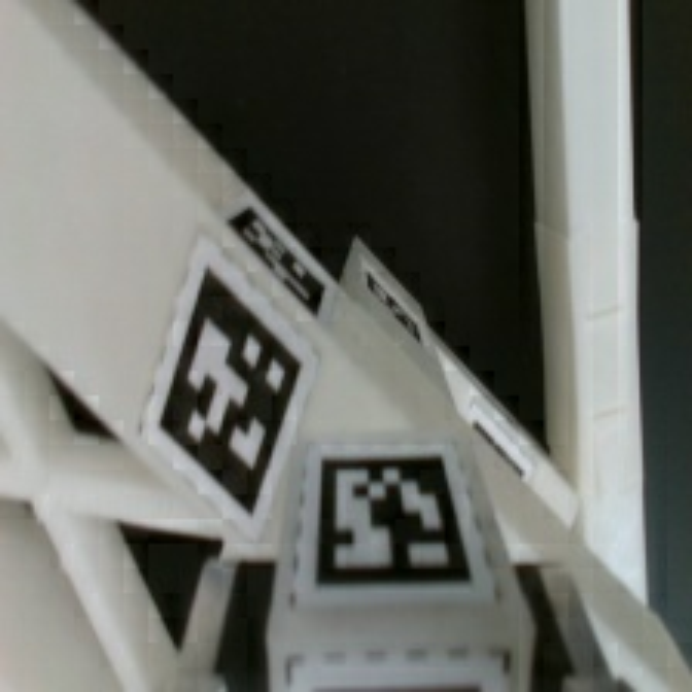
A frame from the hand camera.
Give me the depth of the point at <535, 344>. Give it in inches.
7.4
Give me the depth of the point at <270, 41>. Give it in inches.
6.9
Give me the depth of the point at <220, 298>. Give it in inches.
4.2
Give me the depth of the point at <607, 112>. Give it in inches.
5.8
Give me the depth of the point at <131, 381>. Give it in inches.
4.3
